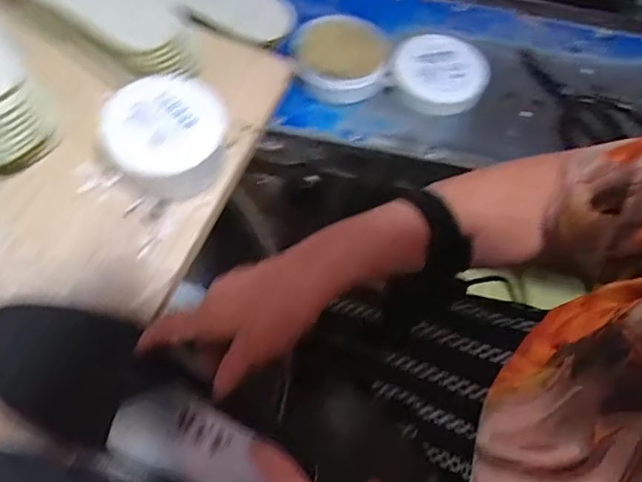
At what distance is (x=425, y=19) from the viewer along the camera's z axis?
0.776 m

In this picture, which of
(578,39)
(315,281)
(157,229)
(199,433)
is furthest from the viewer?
(578,39)

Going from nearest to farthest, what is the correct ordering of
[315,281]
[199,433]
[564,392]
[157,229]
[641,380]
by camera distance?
[641,380] < [564,392] < [315,281] < [199,433] < [157,229]

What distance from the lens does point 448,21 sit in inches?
27.86

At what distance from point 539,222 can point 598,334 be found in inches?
4.59

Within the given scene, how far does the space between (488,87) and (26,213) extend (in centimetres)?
53.2

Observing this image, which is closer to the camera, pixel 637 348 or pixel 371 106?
pixel 637 348

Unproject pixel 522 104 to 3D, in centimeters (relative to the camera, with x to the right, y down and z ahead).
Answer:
(22.8, -15.4, 66.2)

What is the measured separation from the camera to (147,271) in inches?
19.19

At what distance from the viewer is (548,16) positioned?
2.275ft

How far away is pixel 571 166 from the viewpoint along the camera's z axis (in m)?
0.390

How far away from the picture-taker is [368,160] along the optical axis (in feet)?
2.166

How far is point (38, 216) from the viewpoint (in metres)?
0.648

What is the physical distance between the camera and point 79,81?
578 mm

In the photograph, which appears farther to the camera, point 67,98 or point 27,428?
point 67,98

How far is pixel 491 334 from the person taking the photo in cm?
53.7

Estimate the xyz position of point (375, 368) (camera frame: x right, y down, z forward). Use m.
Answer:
(0.055, 0.128, 0.587)

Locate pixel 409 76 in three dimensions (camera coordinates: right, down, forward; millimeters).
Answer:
(99, -183, 652)

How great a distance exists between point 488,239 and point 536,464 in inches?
6.23

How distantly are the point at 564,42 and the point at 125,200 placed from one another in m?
0.534

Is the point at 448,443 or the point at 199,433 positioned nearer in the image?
the point at 199,433

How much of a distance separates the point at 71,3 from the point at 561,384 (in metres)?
0.585

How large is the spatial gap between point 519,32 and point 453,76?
0.379 feet
